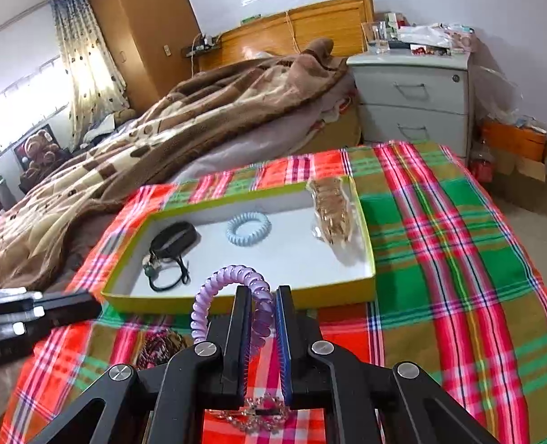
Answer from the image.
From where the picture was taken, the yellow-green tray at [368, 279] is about 192 millimeters away.
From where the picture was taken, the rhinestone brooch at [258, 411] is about 163 millimeters away.
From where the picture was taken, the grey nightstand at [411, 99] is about 724 millimeters away.
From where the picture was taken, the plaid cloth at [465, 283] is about 191 millimeters away.
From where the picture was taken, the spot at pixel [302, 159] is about 422 millimeters away.
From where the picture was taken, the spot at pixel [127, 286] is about 297 millimeters away.
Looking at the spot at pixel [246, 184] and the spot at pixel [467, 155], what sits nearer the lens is the spot at pixel [246, 184].
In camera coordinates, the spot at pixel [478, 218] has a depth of 235 millimeters.
